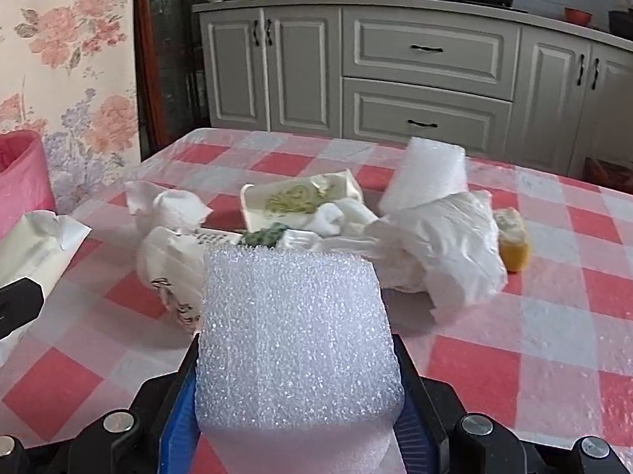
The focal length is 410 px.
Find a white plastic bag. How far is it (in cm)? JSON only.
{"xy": [38, 247], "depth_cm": 15.8}
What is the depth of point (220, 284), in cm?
11.7
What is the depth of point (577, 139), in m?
1.331
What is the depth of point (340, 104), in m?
1.768
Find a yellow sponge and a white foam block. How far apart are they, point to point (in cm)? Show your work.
Yellow sponge: pixel (512, 227), depth ≈ 27.9 cm
White foam block: pixel (298, 371), depth ≈ 9.6 cm
Difference in the image plane ≈ 16.9 cm
Depth difference = 27.9 - 9.6 = 18.3 cm
Total distance = √(difference in the image plane² + depth difference²) = √(16.9² + 18.3²) = 24.9 cm
